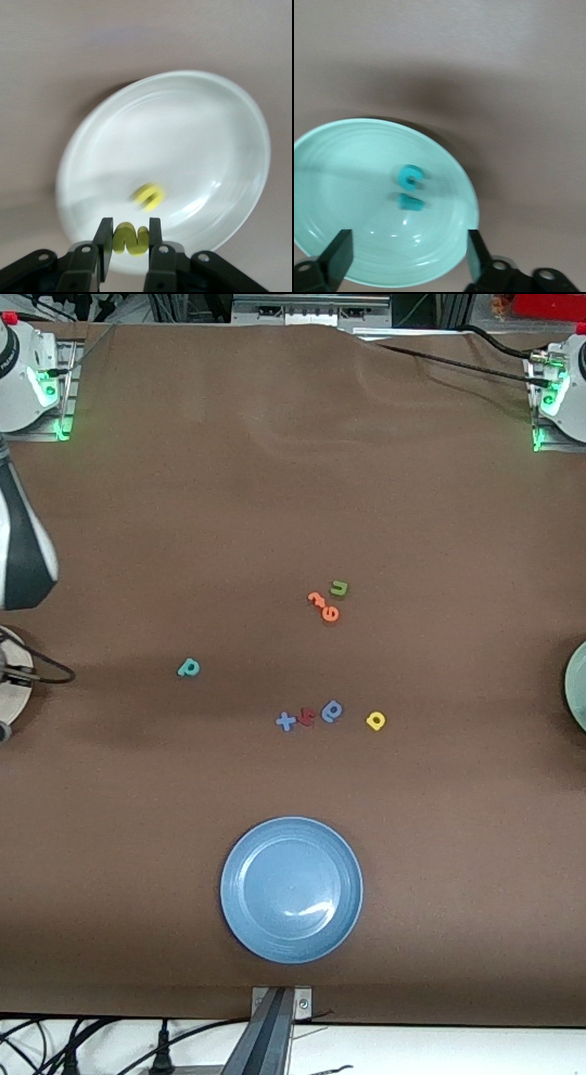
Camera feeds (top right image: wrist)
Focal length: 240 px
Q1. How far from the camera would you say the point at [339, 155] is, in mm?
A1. About 224 mm

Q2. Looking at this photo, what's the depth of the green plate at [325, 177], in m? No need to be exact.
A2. About 0.23 m

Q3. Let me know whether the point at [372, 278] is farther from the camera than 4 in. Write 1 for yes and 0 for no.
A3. 1

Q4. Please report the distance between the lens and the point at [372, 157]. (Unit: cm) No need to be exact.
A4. About 22 cm

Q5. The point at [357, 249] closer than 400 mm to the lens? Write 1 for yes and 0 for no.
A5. 1

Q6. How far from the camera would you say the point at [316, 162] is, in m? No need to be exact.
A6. About 0.22 m

